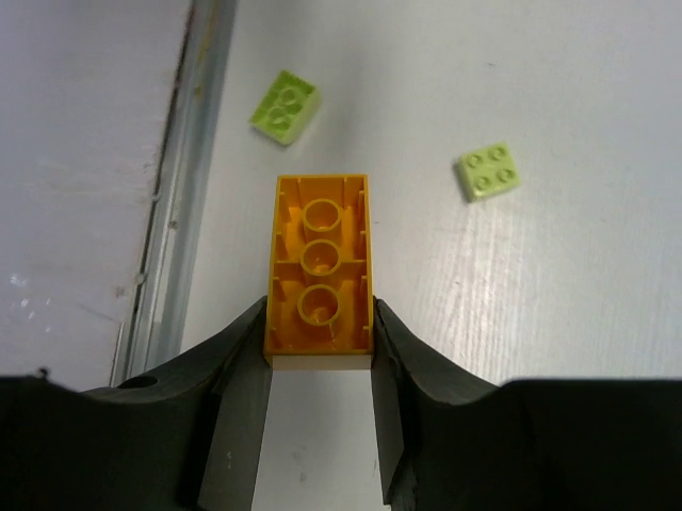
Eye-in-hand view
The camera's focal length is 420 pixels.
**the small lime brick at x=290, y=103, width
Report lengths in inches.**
1.4 in or so.

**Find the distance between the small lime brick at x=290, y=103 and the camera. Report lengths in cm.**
It's 30.0 cm away.

